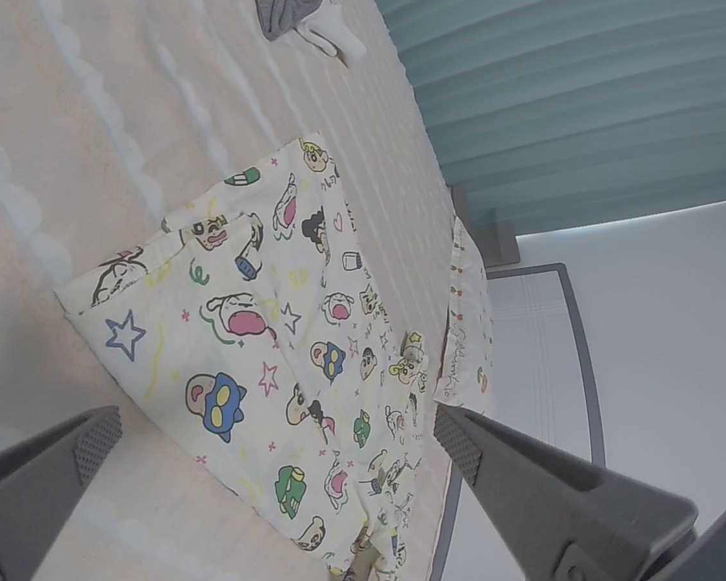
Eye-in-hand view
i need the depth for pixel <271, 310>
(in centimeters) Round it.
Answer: 25 cm
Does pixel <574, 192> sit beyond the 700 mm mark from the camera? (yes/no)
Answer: yes
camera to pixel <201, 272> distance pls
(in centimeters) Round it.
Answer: 20 cm
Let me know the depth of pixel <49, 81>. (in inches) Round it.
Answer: 4 in
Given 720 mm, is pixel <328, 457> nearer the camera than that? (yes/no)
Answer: yes
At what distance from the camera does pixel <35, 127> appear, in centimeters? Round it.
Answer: 10 cm
